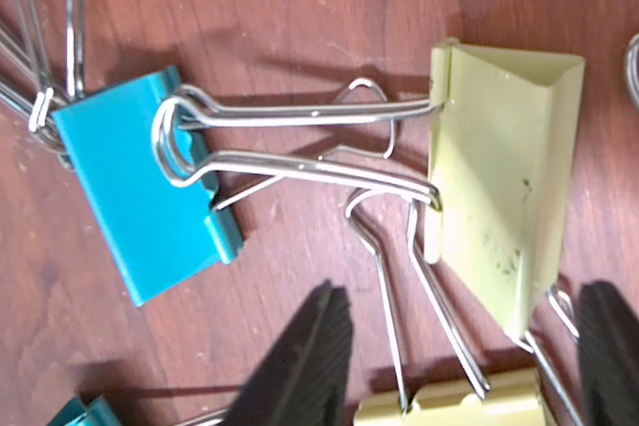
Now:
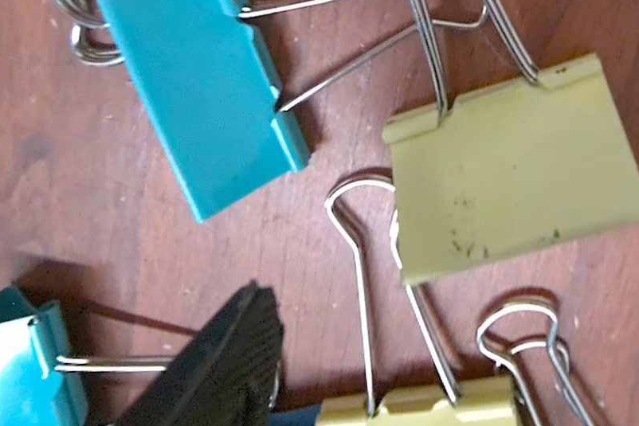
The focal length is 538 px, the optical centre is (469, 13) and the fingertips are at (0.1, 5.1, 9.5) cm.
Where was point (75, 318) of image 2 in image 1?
[124, 406]
